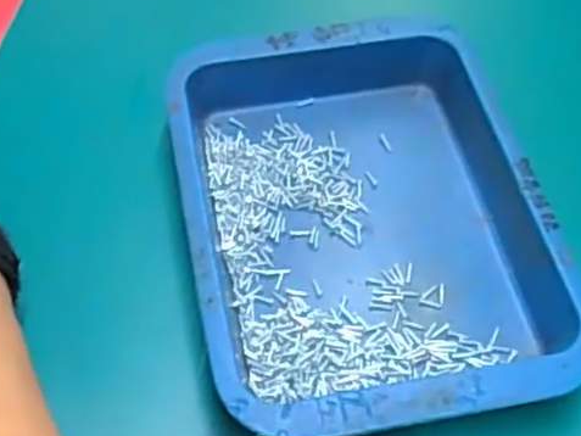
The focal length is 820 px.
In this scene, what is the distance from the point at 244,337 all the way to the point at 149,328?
3.6 centimetres

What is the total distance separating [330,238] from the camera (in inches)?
11.57

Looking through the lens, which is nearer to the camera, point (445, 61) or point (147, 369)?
point (147, 369)

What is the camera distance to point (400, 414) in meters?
0.239

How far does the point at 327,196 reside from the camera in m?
0.303

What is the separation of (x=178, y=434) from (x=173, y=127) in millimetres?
107

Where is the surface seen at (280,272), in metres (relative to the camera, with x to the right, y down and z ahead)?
(-0.003, 0.019, 0.285)

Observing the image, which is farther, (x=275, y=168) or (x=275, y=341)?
(x=275, y=168)

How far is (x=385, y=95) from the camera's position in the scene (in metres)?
0.331

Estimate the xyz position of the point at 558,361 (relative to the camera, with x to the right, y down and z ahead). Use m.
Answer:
(0.079, 0.042, 0.247)

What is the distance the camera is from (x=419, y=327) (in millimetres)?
276

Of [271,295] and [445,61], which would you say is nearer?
[271,295]

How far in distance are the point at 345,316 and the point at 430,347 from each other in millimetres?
29

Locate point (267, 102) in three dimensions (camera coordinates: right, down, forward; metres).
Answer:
(-0.009, -0.046, 0.327)

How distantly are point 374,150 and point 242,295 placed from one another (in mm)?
80

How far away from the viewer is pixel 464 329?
0.276 meters

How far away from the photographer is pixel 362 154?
314 mm

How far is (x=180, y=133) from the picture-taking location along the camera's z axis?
0.960 feet

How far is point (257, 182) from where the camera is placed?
0.302m

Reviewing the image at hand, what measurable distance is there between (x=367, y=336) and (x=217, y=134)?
0.099 metres

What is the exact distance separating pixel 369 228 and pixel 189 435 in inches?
3.81
